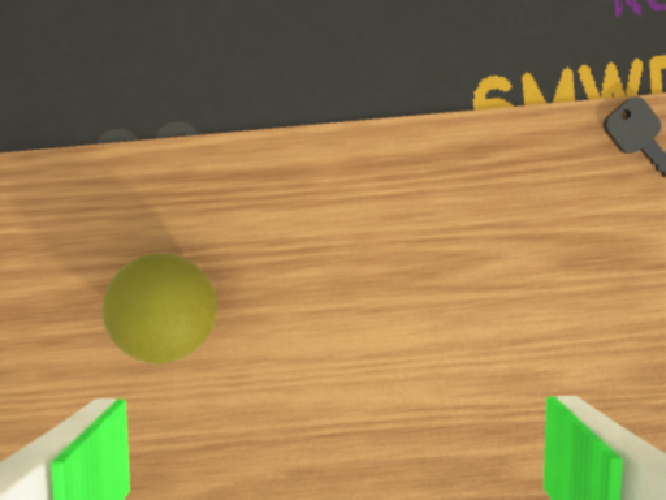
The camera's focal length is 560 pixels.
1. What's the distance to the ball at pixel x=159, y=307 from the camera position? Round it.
19 centimeters
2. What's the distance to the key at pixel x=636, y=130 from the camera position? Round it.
22 centimeters
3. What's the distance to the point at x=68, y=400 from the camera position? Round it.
23 centimeters
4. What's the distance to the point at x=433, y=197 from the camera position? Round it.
22 centimeters
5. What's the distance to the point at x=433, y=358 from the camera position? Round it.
23 centimeters
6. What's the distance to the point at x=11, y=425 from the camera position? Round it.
23 centimeters
